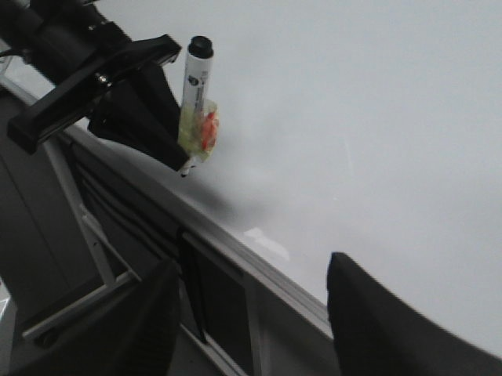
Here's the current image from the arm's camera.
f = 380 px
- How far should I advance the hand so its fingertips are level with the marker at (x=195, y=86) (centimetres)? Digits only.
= 15.0
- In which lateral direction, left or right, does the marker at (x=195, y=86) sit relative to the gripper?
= left
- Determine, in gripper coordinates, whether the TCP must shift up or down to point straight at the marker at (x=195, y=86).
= up
